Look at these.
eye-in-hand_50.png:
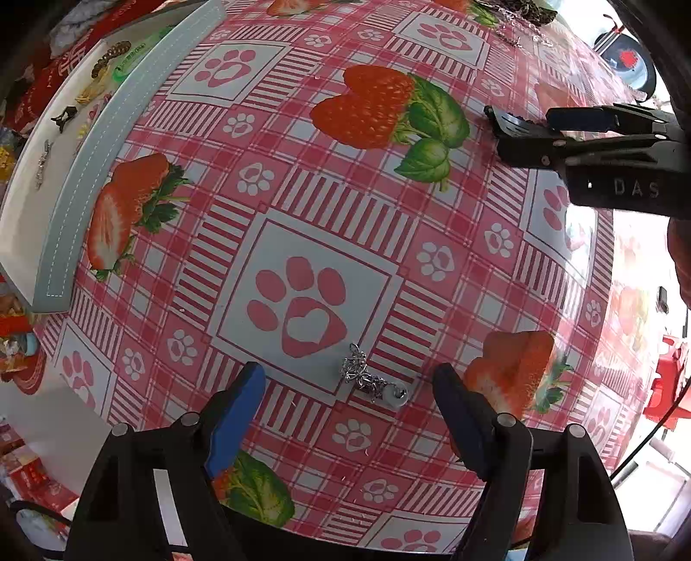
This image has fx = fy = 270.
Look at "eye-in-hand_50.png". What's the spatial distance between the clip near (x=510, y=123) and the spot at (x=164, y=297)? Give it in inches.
7.9 inches.
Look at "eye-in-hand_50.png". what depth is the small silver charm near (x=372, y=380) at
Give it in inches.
4.1 inches.
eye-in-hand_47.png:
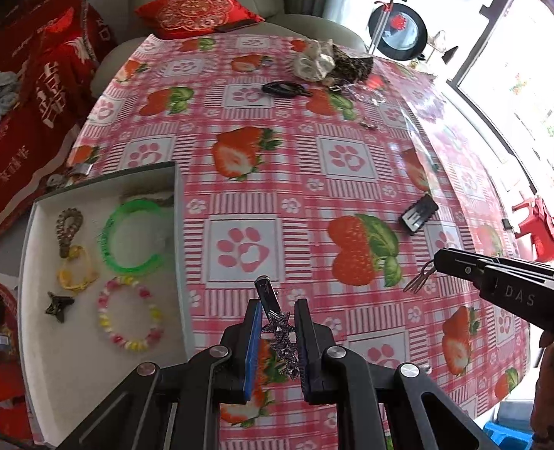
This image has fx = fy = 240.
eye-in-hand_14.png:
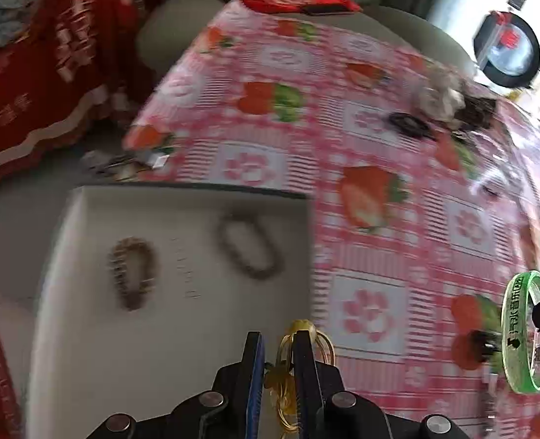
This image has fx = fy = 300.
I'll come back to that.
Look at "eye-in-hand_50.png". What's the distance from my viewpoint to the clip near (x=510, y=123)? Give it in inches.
4.1 inches.
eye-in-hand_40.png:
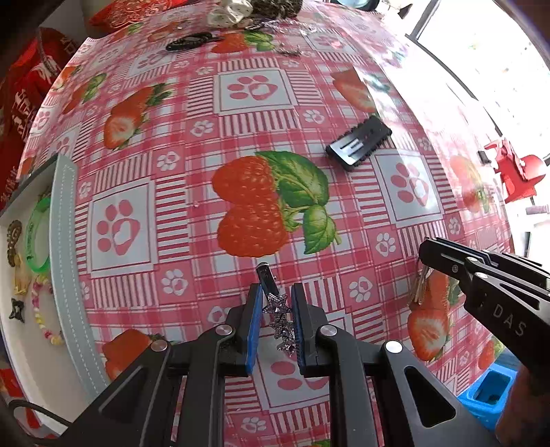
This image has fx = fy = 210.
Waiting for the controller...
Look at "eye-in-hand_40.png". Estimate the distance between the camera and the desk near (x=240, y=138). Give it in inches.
6.2 inches.
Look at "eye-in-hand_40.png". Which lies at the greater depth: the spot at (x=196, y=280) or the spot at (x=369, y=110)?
The spot at (x=369, y=110).
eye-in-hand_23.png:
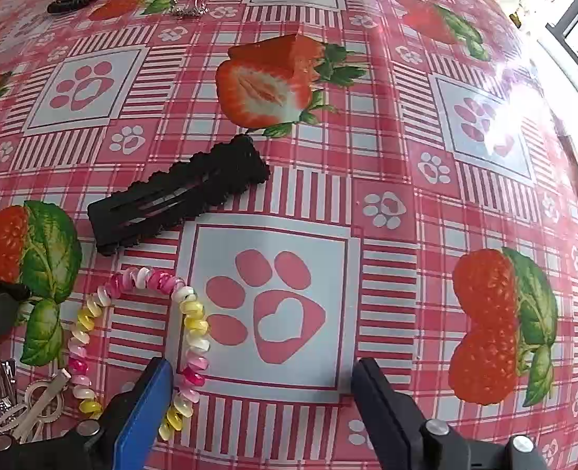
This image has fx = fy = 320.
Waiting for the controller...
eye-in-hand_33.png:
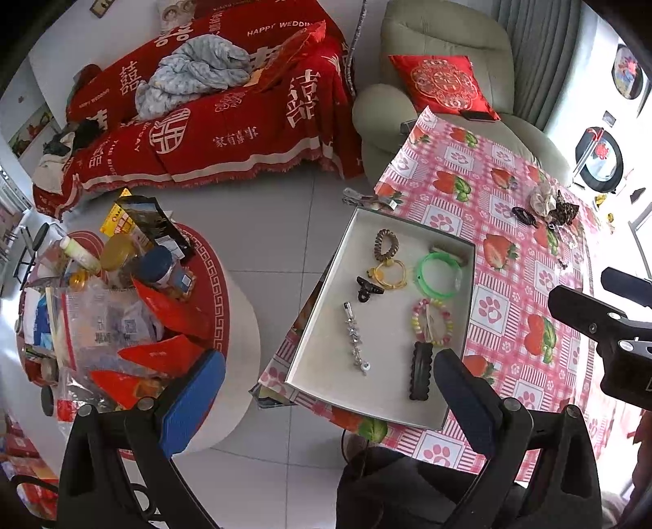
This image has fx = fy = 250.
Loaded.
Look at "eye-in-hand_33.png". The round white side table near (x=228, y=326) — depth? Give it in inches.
22.3 inches.
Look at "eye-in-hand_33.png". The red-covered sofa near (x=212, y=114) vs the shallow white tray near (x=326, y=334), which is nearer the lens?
The shallow white tray.
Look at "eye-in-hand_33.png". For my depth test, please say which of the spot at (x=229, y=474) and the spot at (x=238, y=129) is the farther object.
The spot at (x=238, y=129).
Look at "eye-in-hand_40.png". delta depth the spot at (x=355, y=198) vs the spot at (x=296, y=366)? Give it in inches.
1.1 inches.
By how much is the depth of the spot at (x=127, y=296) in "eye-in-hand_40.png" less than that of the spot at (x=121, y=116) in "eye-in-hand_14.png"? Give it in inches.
29.2 inches.
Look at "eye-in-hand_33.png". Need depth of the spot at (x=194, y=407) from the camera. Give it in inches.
3.0 inches.
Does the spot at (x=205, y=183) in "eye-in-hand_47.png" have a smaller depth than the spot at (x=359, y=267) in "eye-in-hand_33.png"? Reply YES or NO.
YES.
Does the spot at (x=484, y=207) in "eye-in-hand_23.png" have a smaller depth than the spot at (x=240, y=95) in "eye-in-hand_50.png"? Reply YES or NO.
NO.
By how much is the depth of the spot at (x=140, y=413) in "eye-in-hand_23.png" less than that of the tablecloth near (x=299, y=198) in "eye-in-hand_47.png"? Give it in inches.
7.2 inches.
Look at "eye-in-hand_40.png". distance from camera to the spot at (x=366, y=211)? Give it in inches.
6.0 inches.
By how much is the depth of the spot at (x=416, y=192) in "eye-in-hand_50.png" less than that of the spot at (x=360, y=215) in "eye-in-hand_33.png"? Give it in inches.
11.7 inches.
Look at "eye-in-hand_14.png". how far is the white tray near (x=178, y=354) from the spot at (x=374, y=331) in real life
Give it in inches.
6.2 inches.
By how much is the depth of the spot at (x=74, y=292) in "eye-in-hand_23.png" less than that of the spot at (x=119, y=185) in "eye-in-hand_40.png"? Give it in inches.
0.8 inches.
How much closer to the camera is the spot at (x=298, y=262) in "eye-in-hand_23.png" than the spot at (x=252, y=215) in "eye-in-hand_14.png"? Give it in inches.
5.3 inches.
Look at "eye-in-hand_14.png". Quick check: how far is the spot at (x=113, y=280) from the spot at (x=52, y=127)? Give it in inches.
35.7 inches.
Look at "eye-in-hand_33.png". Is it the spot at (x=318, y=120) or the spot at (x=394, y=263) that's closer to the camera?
The spot at (x=394, y=263).
